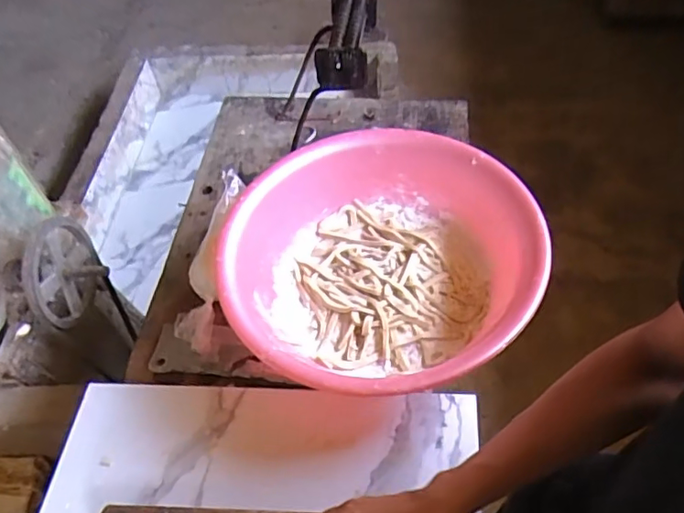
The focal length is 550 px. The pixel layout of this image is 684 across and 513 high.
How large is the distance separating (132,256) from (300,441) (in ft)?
5.00

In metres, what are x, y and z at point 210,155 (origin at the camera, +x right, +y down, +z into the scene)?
(-0.237, -0.183, 1.023)

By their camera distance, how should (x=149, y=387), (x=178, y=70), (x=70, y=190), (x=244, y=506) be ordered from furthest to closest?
(x=178, y=70) > (x=70, y=190) > (x=149, y=387) > (x=244, y=506)

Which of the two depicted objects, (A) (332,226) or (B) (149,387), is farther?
(A) (332,226)

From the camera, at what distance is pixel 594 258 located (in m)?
1.84

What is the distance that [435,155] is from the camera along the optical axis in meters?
0.84

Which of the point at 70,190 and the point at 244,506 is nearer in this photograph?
the point at 244,506

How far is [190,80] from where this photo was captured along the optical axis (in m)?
2.53

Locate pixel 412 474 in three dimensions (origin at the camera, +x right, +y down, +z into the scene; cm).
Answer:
(8.2, 25.1, 63.4)

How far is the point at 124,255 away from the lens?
2038 millimetres

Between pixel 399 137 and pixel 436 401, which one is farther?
pixel 399 137

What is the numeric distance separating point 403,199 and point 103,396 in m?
0.51

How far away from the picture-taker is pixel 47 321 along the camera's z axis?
99.5cm

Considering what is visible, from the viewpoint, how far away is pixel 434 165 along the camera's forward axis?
2.787ft

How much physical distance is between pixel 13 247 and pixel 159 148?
55.24 inches

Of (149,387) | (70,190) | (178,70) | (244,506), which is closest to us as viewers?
(244,506)

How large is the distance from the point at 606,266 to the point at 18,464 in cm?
171.9

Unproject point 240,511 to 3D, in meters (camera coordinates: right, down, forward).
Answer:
(-0.107, 0.271, 0.599)

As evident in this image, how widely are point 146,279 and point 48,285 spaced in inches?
38.32

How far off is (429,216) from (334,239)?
15.7 centimetres

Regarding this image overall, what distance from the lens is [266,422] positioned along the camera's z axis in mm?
691

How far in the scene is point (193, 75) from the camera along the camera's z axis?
98.70 inches

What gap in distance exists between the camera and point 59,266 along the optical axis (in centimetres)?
104.6
